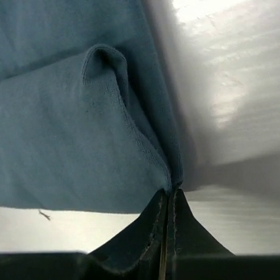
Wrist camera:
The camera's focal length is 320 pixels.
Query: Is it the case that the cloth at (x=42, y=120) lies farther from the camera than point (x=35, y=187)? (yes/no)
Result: no
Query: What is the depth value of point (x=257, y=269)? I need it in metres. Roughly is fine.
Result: Roughly 0.03 metres from the viewpoint.
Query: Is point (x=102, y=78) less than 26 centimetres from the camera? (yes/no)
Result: yes
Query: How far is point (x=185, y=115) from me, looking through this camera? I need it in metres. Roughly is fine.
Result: 0.15 metres, roughly.
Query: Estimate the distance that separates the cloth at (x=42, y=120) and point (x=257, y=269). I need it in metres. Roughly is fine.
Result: Just about 0.16 metres.
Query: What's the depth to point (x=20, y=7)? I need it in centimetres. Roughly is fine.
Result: Estimated at 16 centimetres.
